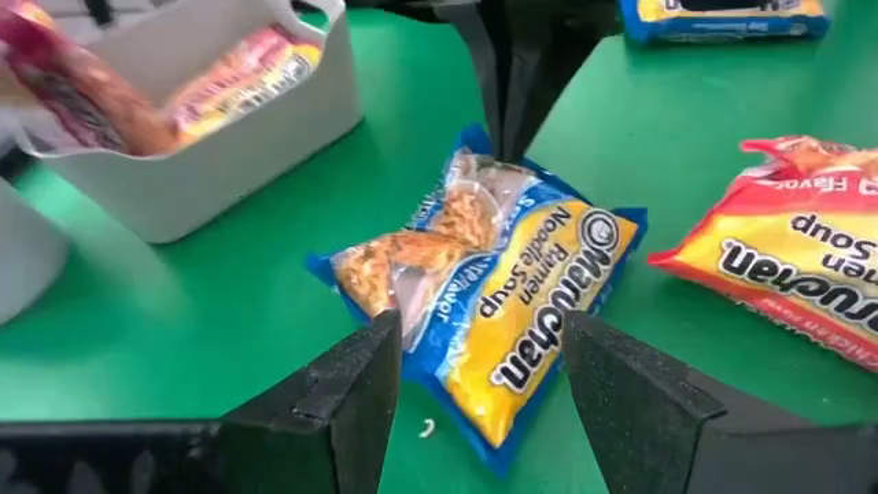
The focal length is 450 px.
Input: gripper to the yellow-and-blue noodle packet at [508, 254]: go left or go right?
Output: Right.
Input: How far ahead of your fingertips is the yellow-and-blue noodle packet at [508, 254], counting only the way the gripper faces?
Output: 8.1 cm.
